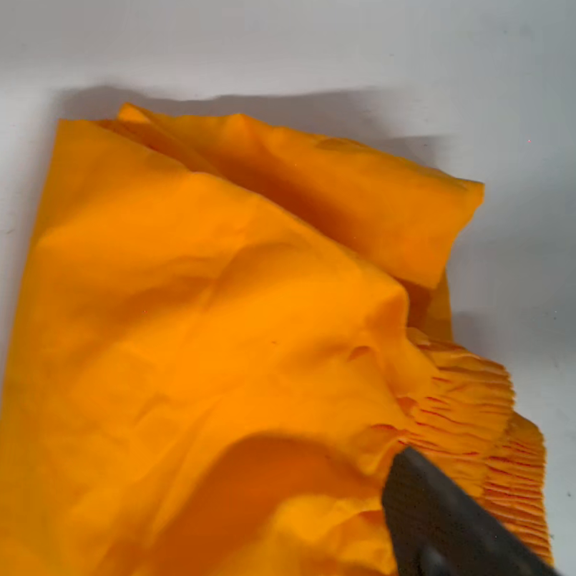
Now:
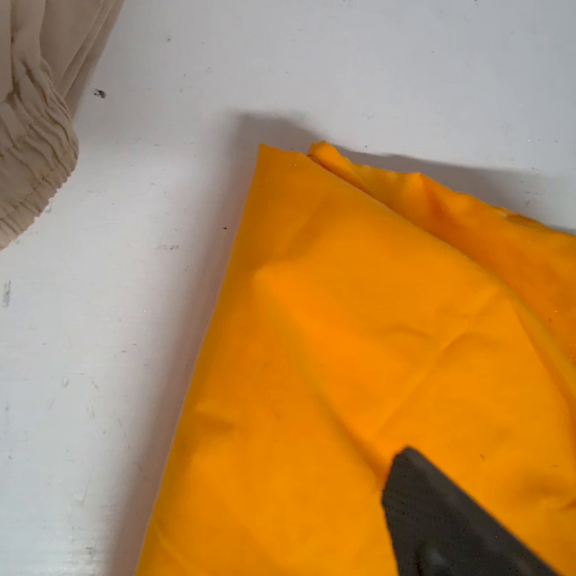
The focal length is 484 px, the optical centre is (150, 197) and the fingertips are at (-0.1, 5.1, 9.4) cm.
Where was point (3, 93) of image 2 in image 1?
out of view
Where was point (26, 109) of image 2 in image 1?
out of view
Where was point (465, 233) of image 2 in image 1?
[284, 165]
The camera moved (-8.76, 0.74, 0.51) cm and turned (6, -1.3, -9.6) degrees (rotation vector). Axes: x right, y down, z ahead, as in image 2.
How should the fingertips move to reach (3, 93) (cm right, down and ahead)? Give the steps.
In image 1: out of view, so can't triangulate
Depth by eye ≈ 21.3 cm
Right of the camera ≈ -6.4 cm
Down from the camera ≈ -4.3 cm
From the fingertips = (right, down, depth) − fingertips = (-6.4, -4.3, 21.3) − (-0.1, 5.1, 9.4) = (-6.3, -9.4, 11.9) cm
Is that point where the fingertips would close? no
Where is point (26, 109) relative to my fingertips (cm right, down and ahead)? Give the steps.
In image 1: out of view, so can't triangulate
Depth by eye ≈ 20.7 cm
Right of the camera ≈ -5.3 cm
Down from the camera ≈ -3.5 cm
From the fingertips = (right, down, depth) − fingertips = (-5.3, -3.5, 20.7) − (-0.1, 5.1, 9.4) = (-5.2, -8.6, 11.3) cm
Is that point where the fingertips would close? no
